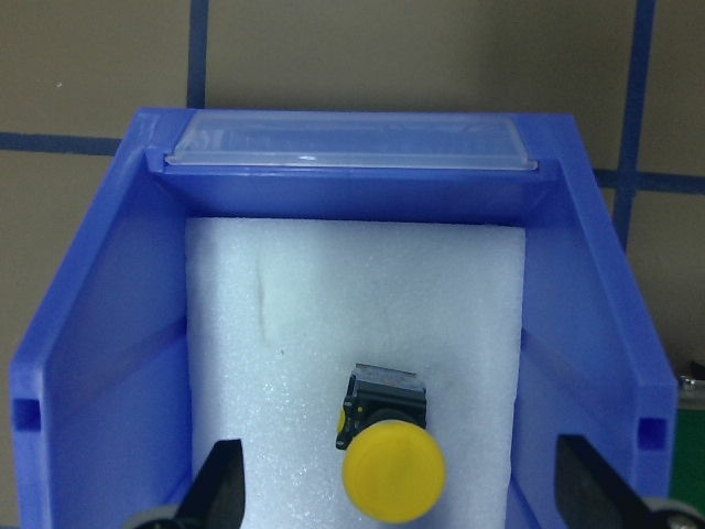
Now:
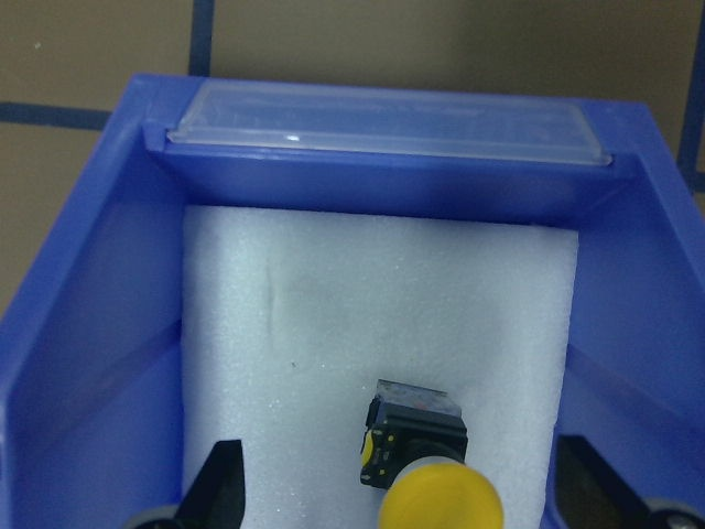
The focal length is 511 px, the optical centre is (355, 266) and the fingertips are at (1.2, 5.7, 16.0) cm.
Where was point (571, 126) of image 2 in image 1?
[504, 137]
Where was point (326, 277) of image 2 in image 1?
[307, 275]
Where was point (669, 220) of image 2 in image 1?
[582, 218]
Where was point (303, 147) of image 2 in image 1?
[280, 164]
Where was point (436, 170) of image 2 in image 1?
[392, 180]
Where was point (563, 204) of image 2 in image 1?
[507, 205]
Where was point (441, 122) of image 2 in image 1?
[395, 139]
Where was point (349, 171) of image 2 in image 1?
[320, 183]
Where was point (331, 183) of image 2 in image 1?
[306, 194]
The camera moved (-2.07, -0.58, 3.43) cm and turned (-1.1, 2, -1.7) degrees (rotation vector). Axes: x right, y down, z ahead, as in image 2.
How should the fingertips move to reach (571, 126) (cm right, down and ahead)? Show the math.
Match in image 1: (504, 137)
Lens distortion: small
With the camera's turn undone = (504, 137) rotated by (1.1, -2, 1.7) degrees = (489, 132)
Shift in x = 489 − 571 = -82 px
Pixels from centre = 489 − 355 = 134 px
Depth = (focal length × move right − pixels from centre × move ahead) / shift = (511 × (-2.07) − 134 × 3.43) / (-82) = (-1057.77 − 459.62) / (-82) = -1517.39 / (-82) = 18.5 cm
Right of the camera = (x − centre x) × depth / focal length = (571 − 355) × 18.5 / 511 = 7.8 cm
Down from the camera = (y − centre y) × depth / focal length = (126 − 266) × 18.5 / 511 = -5.1 cm
Offset = (right, down, depth) − fingertips = (7.8, -5.1, 18.5) − (1.2, 5.7, 16.0) = (6.6, -10.8, 2.5) cm
Is that point where the fingertips would close? no
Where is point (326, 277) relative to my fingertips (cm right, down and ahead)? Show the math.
Match in image 1: (307, 275)
Lens distortion: small
With the camera's turn undone = (307, 275) rotated by (1.1, -2, 1.7) degrees = (289, 264)
Shift in x = 289 − 326 = -37 px
Pixels from centre = 289 − 355 = -66 px
Depth = (focal length × move right − pixels from centre × move ahead) / shift = (511 × (-2.07) − (-66) × 3.43) / (-37) = (-1057.77 − (-226.38)) / (-37) = -831.39 / (-37) = 22.5 cm
Right of the camera = (x − centre x) × depth / focal length = (326 − 355) × 22.5 / 511 = -1.3 cm
Down from the camera = (y − centre y) × depth / focal length = (277 − 266) × 22.5 / 511 = 0.5 cm
Offset = (right, down, depth) − fingertips = (-1.3, 0.5, 22.5) − (1.2, 5.7, 16.0) = (-2.5, -5.2, 6.5) cm
Is that point where the fingertips would close? no
